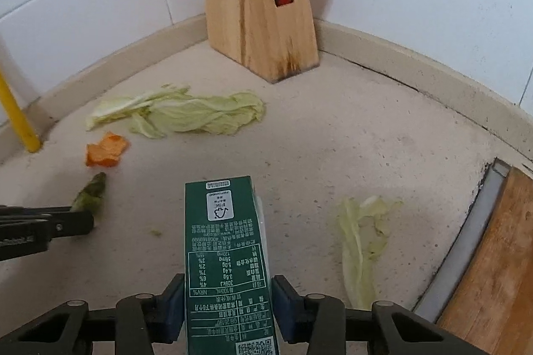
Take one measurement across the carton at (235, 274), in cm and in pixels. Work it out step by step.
Real size ≈ 3.4 cm
Edges: (185, 279), (268, 271)
Size in pixels = √((268 − 185)² + (279 − 271)²) = 83 px
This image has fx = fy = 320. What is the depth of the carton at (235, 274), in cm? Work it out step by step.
Distance = focal length × real size ÷ size in pixels = 320 × 3.4 ÷ 83 = 13.1 cm
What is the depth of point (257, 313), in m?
0.116
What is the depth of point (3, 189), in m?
0.300
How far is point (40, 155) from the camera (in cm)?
32.5
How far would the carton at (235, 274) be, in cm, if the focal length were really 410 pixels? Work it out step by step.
Distance = focal length × real size ÷ size in pixels = 410 × 3.4 ÷ 83 = 16.8 cm
